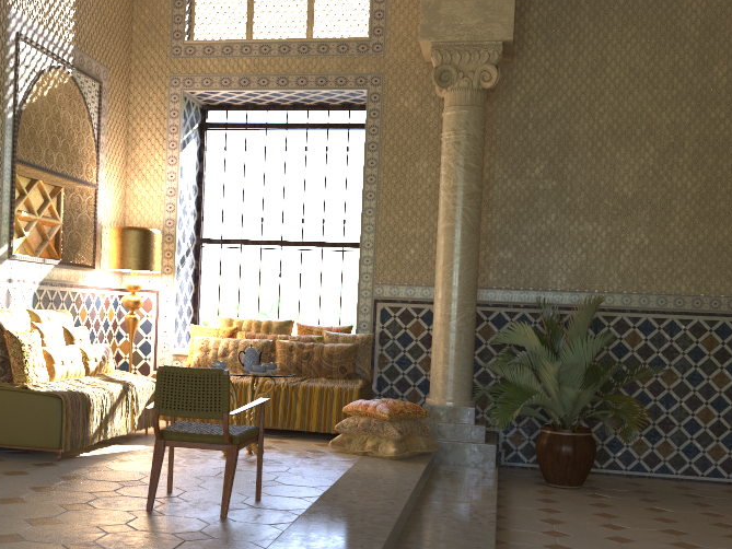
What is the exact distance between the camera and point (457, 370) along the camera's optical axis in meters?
13.0

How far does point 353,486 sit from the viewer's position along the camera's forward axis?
951 centimetres

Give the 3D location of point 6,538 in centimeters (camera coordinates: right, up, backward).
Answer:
(-254, -186, -657)

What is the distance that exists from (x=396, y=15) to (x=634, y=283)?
5078mm

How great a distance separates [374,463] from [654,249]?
5.24m

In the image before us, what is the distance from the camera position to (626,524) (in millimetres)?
10246

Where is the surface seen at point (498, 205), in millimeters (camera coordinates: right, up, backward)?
(1856, 969, -13985)

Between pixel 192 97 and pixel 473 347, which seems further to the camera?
pixel 192 97

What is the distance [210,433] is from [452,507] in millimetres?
2886

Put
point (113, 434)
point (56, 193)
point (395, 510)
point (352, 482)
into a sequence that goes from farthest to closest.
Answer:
point (56, 193) > point (113, 434) > point (352, 482) > point (395, 510)

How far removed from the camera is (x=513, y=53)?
14.1 meters

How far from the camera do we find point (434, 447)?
12.1m

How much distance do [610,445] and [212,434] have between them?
737 cm

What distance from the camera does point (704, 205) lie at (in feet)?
44.6

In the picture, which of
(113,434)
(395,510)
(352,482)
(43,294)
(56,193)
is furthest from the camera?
(56,193)

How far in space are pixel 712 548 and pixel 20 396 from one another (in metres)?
7.09

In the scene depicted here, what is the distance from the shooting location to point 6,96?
437 inches

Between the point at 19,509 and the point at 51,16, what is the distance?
707cm

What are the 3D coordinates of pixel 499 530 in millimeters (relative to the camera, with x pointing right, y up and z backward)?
(1316, -2535, -9551)

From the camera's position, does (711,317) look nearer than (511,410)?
No

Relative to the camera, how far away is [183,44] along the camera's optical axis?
48.4ft

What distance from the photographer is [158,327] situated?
14.6 meters

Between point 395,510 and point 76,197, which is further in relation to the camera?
point 76,197
